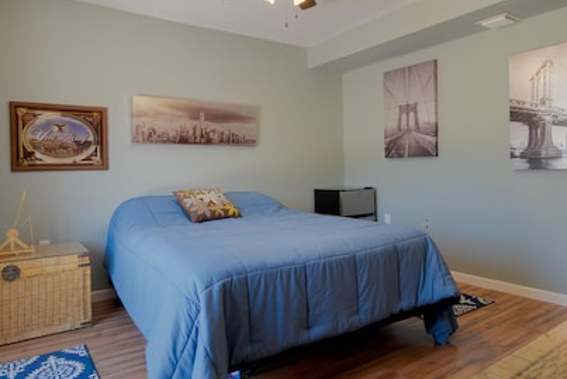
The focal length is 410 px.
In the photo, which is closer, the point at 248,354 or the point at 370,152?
the point at 248,354

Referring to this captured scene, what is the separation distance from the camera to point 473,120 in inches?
141

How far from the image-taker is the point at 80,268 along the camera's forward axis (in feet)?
9.70

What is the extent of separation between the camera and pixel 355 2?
341 cm

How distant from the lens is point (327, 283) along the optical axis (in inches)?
81.2

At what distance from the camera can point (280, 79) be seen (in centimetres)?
457

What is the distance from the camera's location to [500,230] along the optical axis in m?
3.47

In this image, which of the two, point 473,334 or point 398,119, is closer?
point 473,334

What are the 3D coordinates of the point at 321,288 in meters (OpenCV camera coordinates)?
(0.19, 0.49, 2.04)

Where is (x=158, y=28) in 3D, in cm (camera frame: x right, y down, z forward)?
(-117, -151, 381)

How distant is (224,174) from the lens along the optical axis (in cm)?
420

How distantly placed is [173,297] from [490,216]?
289 cm

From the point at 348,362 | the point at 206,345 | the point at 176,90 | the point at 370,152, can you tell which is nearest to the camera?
the point at 206,345

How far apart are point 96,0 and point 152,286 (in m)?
2.62

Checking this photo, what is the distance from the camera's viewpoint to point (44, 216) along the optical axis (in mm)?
3367

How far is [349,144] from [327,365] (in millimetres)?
3146

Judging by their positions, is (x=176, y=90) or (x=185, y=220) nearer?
(x=185, y=220)

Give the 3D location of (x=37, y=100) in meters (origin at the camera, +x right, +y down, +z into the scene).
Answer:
(-1.96, -0.71, 3.32)

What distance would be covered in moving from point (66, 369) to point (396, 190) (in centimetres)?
332

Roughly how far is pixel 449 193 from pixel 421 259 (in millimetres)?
1645

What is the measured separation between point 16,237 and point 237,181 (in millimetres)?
1968

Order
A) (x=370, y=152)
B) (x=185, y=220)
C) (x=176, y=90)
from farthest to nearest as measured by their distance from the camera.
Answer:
(x=370, y=152) → (x=176, y=90) → (x=185, y=220)

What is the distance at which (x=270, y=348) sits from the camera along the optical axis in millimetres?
1888
